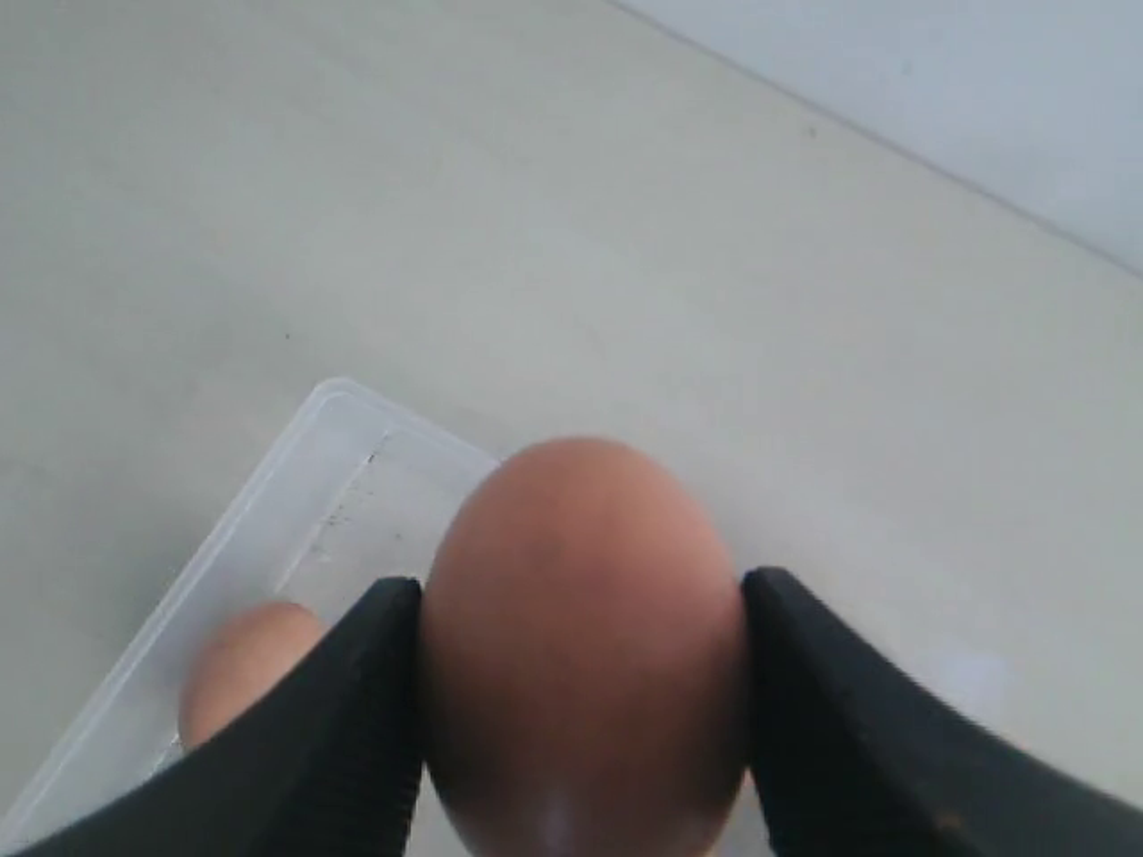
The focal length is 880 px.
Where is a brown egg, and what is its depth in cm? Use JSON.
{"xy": [584, 624], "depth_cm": 9.0}
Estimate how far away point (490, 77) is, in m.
0.417
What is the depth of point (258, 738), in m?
0.079
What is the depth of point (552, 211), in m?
0.393
